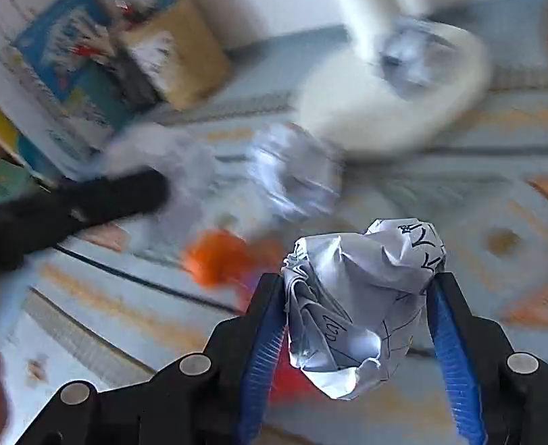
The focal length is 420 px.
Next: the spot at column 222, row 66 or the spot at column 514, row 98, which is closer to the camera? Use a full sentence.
In the comparison between the spot at column 222, row 66 and the spot at column 514, row 98, the closer to the camera is the spot at column 514, row 98.
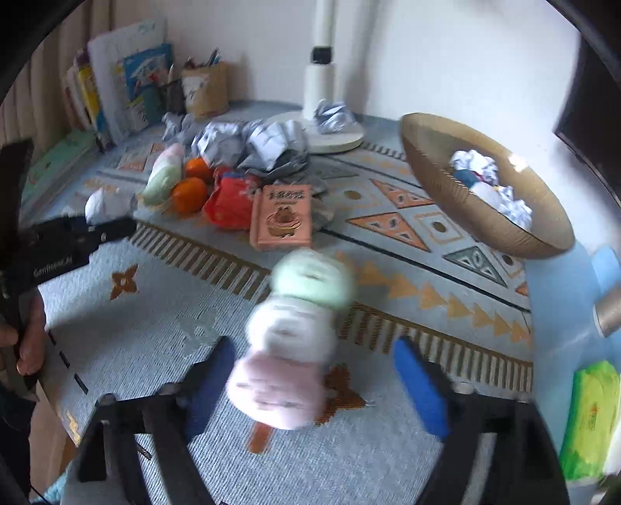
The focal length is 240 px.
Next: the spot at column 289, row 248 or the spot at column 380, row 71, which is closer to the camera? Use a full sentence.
In the comparison between the spot at column 289, row 248 and the spot at column 380, row 71, the closer to the camera is the spot at column 289, row 248.
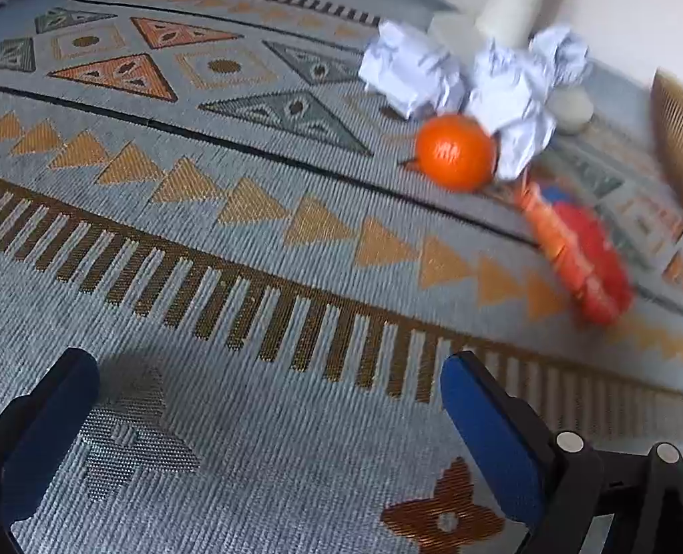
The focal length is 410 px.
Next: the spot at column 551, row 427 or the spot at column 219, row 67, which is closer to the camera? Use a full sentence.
In the comparison between the spot at column 551, row 427 and the spot at column 219, row 67, the closer to the camera is the spot at column 551, row 427.
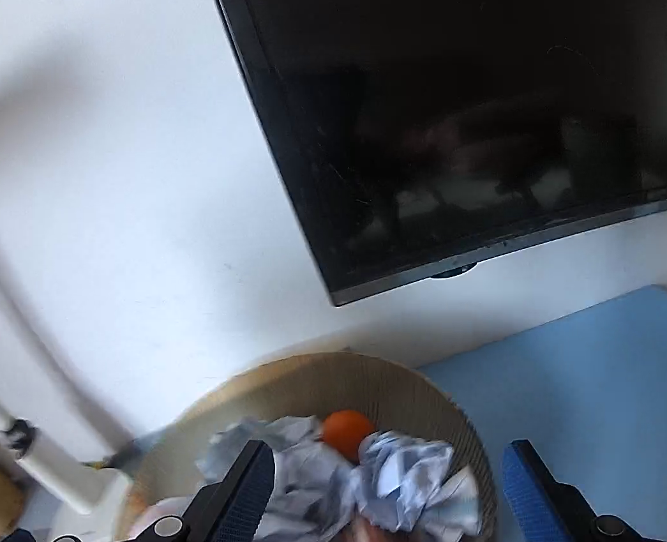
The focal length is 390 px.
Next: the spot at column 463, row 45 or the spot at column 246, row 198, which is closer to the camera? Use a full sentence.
In the comparison between the spot at column 463, row 45 and the spot at column 246, row 198, the closer to the camera is the spot at column 463, row 45.
